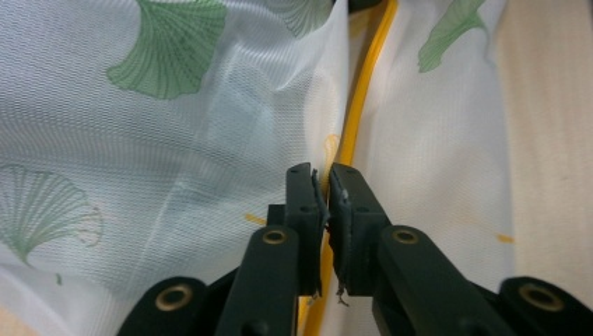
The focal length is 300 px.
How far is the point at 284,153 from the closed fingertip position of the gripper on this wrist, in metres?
0.02

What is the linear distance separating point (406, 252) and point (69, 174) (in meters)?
0.11

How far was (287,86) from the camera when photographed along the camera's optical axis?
0.13 m

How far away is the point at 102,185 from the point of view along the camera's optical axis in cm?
10.8

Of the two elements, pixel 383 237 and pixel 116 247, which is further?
pixel 116 247

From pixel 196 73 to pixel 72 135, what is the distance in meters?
0.05

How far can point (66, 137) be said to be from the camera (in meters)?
0.11

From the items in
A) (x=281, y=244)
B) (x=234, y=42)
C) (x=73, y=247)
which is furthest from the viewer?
(x=234, y=42)

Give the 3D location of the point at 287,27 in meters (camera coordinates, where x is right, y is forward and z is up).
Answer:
(-0.004, 0.135, 0.063)

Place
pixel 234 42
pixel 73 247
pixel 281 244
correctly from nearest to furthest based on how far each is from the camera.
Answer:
pixel 281 244
pixel 73 247
pixel 234 42

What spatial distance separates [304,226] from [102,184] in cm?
7.8

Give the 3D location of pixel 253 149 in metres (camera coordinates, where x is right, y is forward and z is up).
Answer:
(-0.017, 0.124, 0.008)

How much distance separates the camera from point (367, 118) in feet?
0.45

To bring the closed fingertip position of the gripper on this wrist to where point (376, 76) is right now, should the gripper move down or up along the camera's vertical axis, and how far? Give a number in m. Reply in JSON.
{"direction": "up", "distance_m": 0.050}

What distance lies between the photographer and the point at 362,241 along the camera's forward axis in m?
0.07

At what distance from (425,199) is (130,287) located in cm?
11.5

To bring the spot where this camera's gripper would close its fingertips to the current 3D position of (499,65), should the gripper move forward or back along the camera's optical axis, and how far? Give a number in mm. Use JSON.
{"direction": "forward", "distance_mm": 38}

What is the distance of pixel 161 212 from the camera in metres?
0.11

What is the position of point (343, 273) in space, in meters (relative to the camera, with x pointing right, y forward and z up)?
(0.012, 0.080, -0.028)

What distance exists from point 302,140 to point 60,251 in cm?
9.3

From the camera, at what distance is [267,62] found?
134 millimetres

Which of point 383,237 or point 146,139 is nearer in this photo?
point 383,237

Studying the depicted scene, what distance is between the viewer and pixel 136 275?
104 millimetres

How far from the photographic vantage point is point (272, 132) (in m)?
0.12

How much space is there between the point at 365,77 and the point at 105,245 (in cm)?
12.1

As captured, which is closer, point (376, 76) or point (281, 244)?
point (281, 244)

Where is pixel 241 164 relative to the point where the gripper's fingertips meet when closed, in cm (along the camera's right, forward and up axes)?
(-3.2, 0.9, 0.9)
